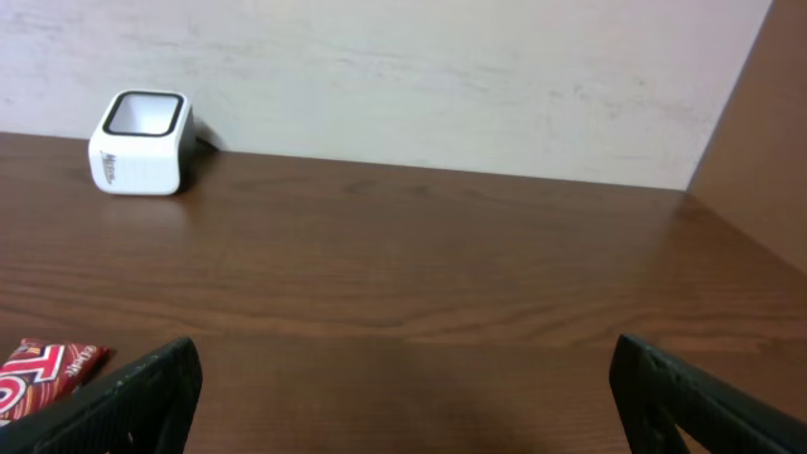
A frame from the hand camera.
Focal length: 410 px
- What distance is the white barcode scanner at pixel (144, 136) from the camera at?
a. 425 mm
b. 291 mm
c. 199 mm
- a
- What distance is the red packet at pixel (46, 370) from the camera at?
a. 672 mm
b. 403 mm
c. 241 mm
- c
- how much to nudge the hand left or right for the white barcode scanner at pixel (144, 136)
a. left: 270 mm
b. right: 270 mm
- a
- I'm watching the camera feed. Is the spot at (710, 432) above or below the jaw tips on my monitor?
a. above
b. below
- b
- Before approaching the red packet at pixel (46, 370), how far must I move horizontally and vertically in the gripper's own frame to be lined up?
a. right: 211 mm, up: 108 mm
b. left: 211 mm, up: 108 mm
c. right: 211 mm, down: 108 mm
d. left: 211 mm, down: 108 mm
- d
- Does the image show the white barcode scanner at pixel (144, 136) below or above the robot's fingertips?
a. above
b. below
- a
